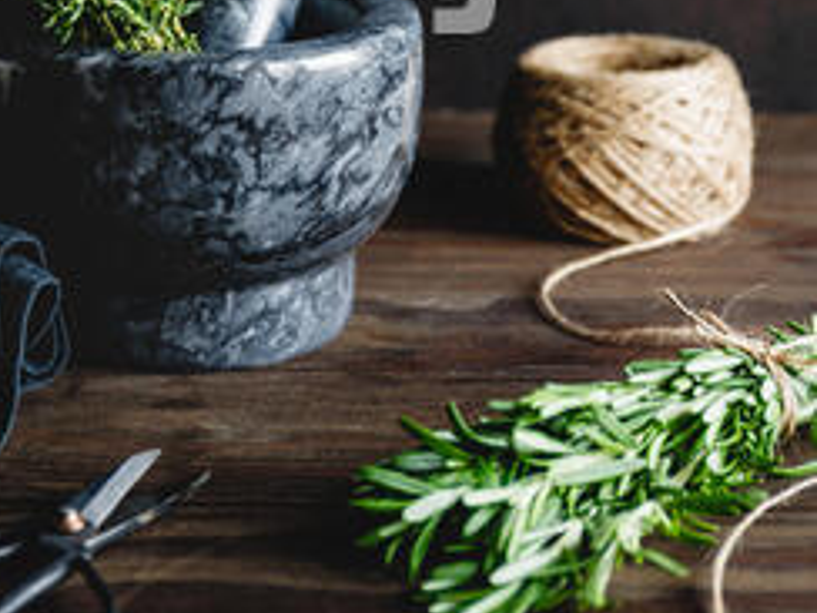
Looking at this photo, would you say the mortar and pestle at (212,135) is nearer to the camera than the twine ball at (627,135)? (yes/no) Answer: yes
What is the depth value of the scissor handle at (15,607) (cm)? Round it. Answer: 51 cm
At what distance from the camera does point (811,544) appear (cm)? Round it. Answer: 54 cm
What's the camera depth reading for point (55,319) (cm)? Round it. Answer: 62 cm
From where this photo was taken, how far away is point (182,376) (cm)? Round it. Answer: 63 cm
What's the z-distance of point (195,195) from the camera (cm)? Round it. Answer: 60 cm
